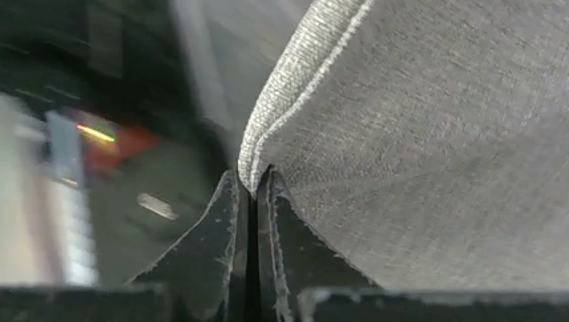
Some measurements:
The spot at (469, 139) sits 15.7 cm from the camera.
The spot at (180, 48) sits 36.2 cm from the camera.
The spot at (527, 246) sits 19.4 cm from the camera.
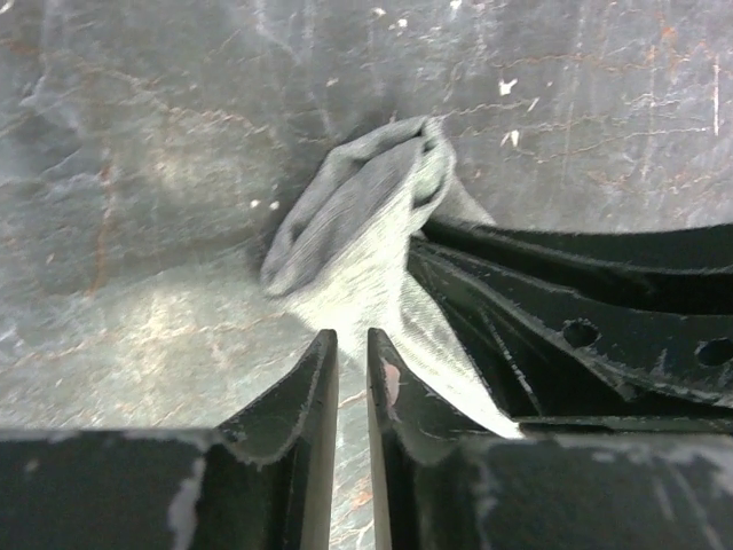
The spot at (99, 400) sits 15.4 cm from the camera.
The spot at (275, 37) sits 14.7 cm from the camera.
The spot at (245, 148) sits 15.4 cm from the camera.
